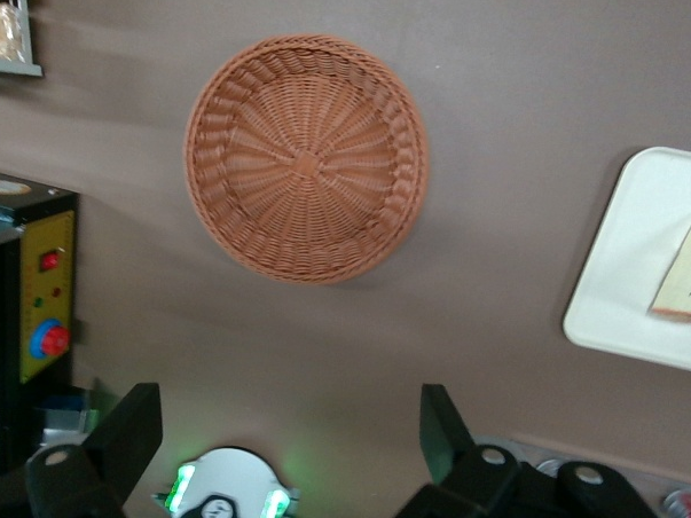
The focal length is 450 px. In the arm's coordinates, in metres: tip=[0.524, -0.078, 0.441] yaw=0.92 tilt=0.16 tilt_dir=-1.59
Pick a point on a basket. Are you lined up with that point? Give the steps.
Basket: pixel (305, 146)
Going straight down, the gripper lands at: (359, 203)
Error right in the image ≈ -0.068 m
Error up in the image ≈ 0.073 m
Image right, in the arm's axes = (cos(yaw), sin(yaw)) = (cos(0.92), sin(0.92)) = (0.606, 0.796)
Image up, in the arm's axes = (-sin(yaw), cos(yaw)) = (-0.796, 0.606)
Move = error right × image right + error up × image up = -0.068 × (0.606, 0.796) + 0.073 × (-0.796, 0.606) = (-0.099, -0.010) m
New position = tip + move = (0.524, -0.078) + (-0.099, -0.010) = (0.425, -0.088) m
Length of the move = √((-0.099)² + (-0.010)²) = 0.100 m
Lined up (within 0.02 m)? 0.100 ≥ 0.02, so no
